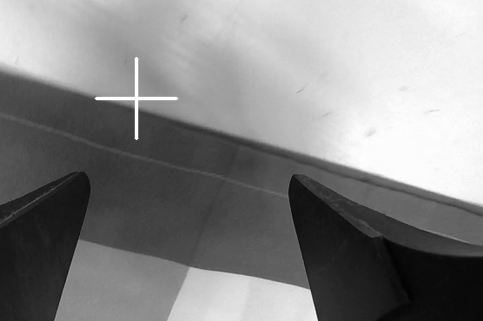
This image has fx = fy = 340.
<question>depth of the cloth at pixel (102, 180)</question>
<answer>~17 centimetres</answer>
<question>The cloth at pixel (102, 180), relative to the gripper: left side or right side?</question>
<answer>left</answer>
